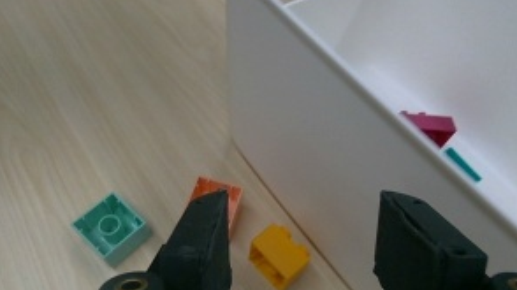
A grasp on the teal block at pixel (111, 227) requires a jaw opening of about 34mm.
The camera is separated from the yellow block at pixel (280, 257) by 221mm.
A straight line from the yellow block at pixel (280, 257) to the teal block at pixel (111, 227) would be 107mm long.
From the viewpoint of this photo, the teal block at pixel (111, 227) is 238mm away.
